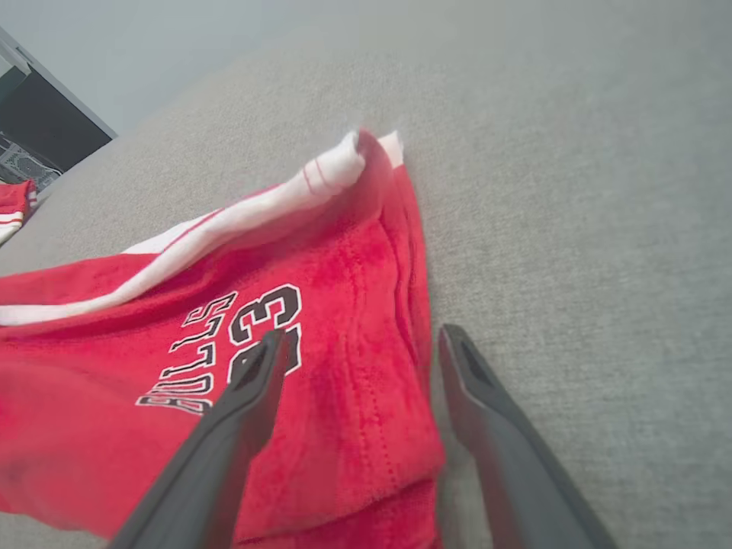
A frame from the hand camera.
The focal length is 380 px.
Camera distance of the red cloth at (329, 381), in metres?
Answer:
0.111 m
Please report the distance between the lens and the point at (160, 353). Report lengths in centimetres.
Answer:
15.2 cm
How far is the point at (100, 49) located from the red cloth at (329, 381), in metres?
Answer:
0.909 m
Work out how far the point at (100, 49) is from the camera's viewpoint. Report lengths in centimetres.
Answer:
72.1 cm
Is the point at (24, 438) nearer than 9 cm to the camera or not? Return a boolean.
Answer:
False
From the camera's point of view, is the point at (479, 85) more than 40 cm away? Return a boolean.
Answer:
False
